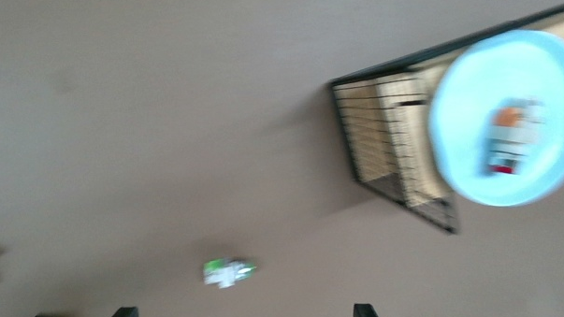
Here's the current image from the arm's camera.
Prompt: A sideways reach starts at the green-capped switch and ends at the red button at (x=503, y=169). Which image direction is that, right or left?
Response: right

Prompt: Rotating the picture 90 degrees counterclockwise, which would sit farther left, the red button at (x=503, y=169) or the green-capped switch?
Response: the red button

Prompt: If a loop walks image rows from top to bottom, which of the red button at (x=503, y=169) or the green-capped switch does it hit last?
Response: the green-capped switch

Prompt: If a tracker's offset is estimated x minus true x (rightward positive), and it put the estimate on the red button at (x=503, y=169) when the truth was the green-capped switch, is the offset positive or negative?
Response: positive

Prompt: A puck slides from the light-blue plate at (x=464, y=136) horizontally toward the left border of the image. Will it go over the image's central vertical line?
Response: yes

